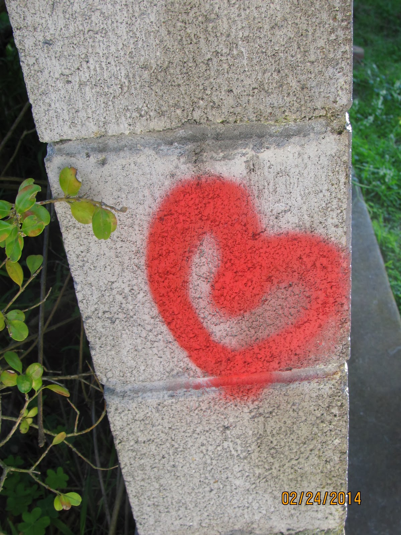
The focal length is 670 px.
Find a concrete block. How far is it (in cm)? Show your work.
Location: (279, 208)
Edge pixels: (74, 279), (350, 223)
Apparent size = sqrt((350 - 74)^2 + (279 - 223)^2) = 282 px
Actual size: about 20.0 cm
Distance from the camera = focal length * actual size / apparent size = 670 * 20.0 / 282 = 47.5 cm
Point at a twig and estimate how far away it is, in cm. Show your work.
Location: (41, 332)
Edge pixels: (39, 445), (48, 184)
Apparent size = sqrt((48 - 39)^2 + (445 - 184)^2) = 261 px
Actual size: about 21.7 cm
Distance from the camera = focal length * actual size / apparent size = 670 * 21.7 / 261 = 55.7 cm
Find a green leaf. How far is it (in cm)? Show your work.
Location: (13, 245)
Edge pixels: (13, 261), (14, 226)
Apparent size = sqrt((14 - 13)^2 + (261 - 226)^2) = 35 px
Actual size: about 2.3 cm
Distance from the camera = focal length * actual size / apparent size = 670 * 2.3 / 35 = 44.0 cm
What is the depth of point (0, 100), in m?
0.696
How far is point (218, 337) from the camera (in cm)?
49.9
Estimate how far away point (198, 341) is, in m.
0.500
